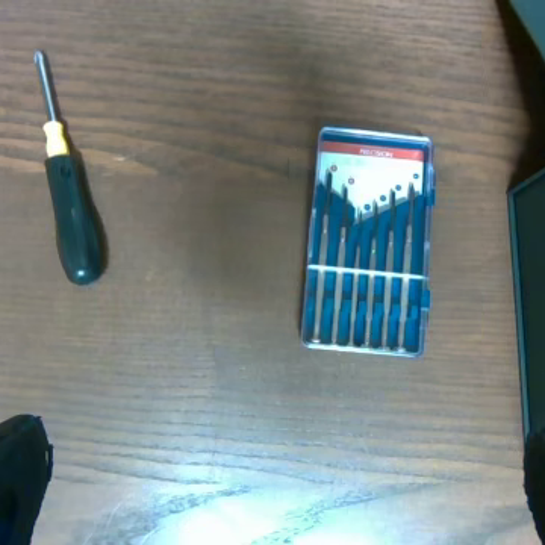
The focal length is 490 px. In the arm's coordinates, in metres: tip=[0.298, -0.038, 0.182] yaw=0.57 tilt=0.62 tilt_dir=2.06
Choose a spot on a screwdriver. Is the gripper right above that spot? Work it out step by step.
Screwdriver: pixel (77, 220)
Going straight down, the gripper lands at: (269, 386)
Gap right in the picture ~ -0.110 m
Gap up in the picture ~ 0.092 m
Picture right, in the arm's axes = (cos(yaw), sin(yaw)) = (cos(0.57), sin(0.57)) = (0.842, 0.540)
Picture up, in the arm's axes = (-sin(yaw), cos(yaw)) = (-0.540, 0.842)
Move = gap right * picture right + gap up * picture up = -0.110 * (0.842, 0.540) + 0.092 * (-0.540, 0.842) = (-0.142, 0.018) m
Goal = tip + move = (0.298, -0.038) + (-0.142, 0.018) = (0.156, -0.020) m
Distance to move = sqrt((-0.142)**2 + 0.018**2) = 0.143 m
Lined up (within 0.02 m)? 0.143 >= 0.02, so no
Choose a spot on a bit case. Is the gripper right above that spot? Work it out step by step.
Bit case: pixel (373, 199)
Going straight down, the gripper lands at: (269, 386)
Gap right in the picture ~ 0.061 m
Gap up in the picture ~ 0.112 m
Picture right, in the arm's axes = (cos(yaw), sin(yaw)) = (cos(0.57), sin(0.57)) = (0.842, 0.540)
Picture up, in the arm's axes = (-sin(yaw), cos(yaw)) = (-0.540, 0.842)
Move = gap right * picture right + gap up * picture up = 0.061 * (0.842, 0.540) + 0.112 * (-0.540, 0.842) = (-0.009, 0.127) m
Goal = tip + move = (0.298, -0.038) + (-0.009, 0.127) = (0.289, 0.089) m
Distance to move = sqrt((-0.009)**2 + 0.127**2) = 0.127 m
Lined up (within 0.02 m)? 0.127 >= 0.02, so no
